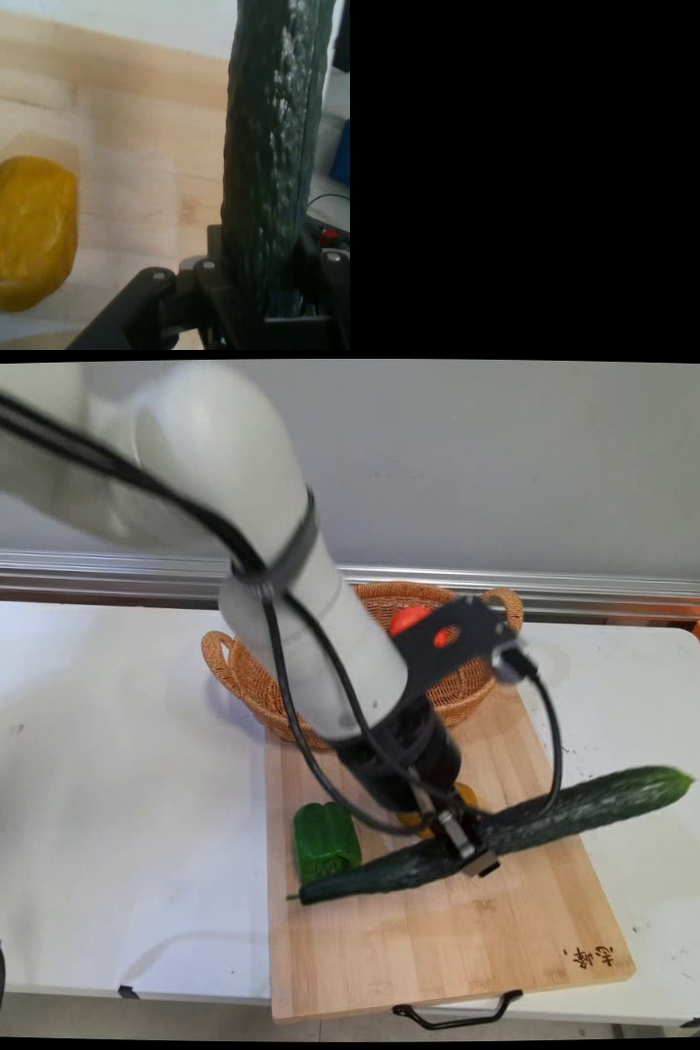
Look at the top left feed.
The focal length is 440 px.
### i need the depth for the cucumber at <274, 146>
I'd say 13.9 centimetres.

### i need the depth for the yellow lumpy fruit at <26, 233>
I'd say 25.6 centimetres.

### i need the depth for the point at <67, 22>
I'd say 33.6 centimetres.

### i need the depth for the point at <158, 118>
I'd say 33.6 centimetres.

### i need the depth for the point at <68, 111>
I'd say 32.1 centimetres.

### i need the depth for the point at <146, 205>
I'd say 32.0 centimetres.

